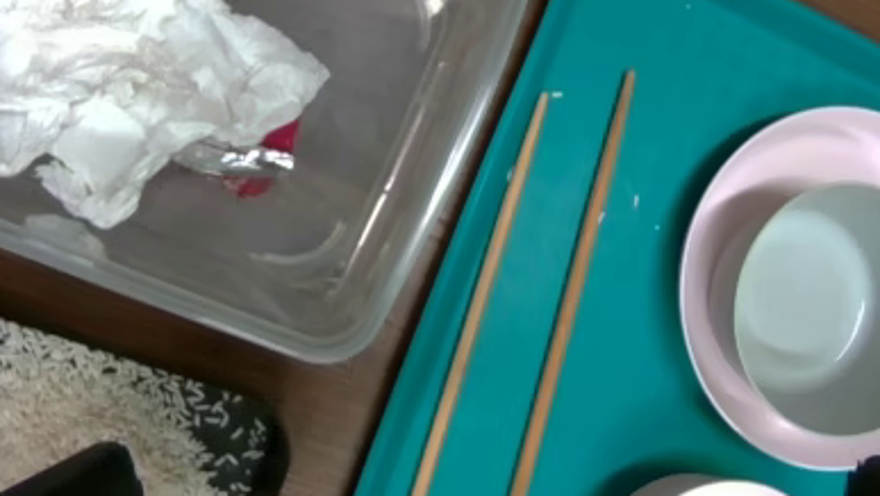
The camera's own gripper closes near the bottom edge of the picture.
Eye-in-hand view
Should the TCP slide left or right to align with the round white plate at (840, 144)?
Right.

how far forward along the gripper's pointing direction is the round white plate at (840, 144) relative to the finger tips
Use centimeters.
30 cm.

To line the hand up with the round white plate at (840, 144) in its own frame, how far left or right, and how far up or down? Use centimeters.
18 cm to the right, then 6 cm down.

